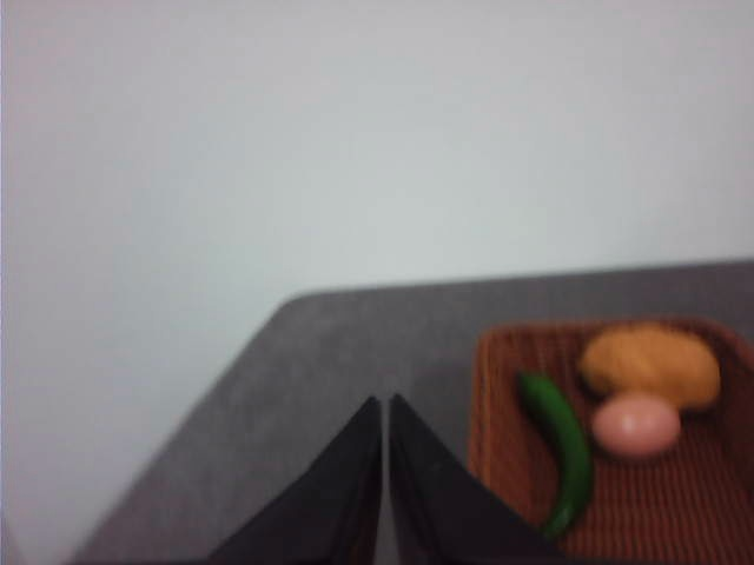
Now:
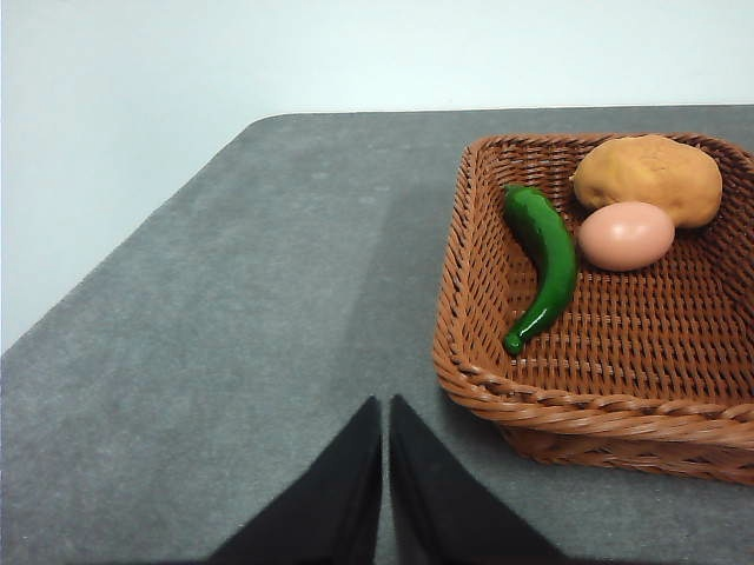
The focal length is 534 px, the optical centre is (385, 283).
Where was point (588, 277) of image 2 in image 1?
[605, 468]
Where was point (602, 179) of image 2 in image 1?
[607, 369]
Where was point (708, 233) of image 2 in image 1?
[715, 415]
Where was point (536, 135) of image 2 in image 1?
[542, 324]
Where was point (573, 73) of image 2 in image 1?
[570, 246]
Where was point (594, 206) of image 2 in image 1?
[603, 392]
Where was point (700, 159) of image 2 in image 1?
[693, 348]
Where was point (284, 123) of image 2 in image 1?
[311, 300]
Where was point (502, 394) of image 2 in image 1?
out of view
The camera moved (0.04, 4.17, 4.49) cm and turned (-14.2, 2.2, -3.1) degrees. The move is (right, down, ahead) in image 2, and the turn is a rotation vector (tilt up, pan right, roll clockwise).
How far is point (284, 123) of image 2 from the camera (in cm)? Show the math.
In image 1: (311, 300)
Lens distortion: small
Corrected for the turn = (311, 300) rotated by (14.2, -2.2, 3.1) degrees = (291, 161)
Parallax in y = 161 − 123 = 38 px
Pixels from centre = 161 − 283 = -122 px
Depth = (focal length × move down − pixels from centre × move ahead) ÷ parallax = (534 × 4.17 − (-122) × 4.49) ÷ 38 = (2226.78 − (-547.78)) ÷ 38 = 2774.56 ÷ 38 = 73.0 cm
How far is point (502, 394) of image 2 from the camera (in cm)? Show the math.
In image 1: out of view, so can't triangulate
Depth ≈ 20.4 cm
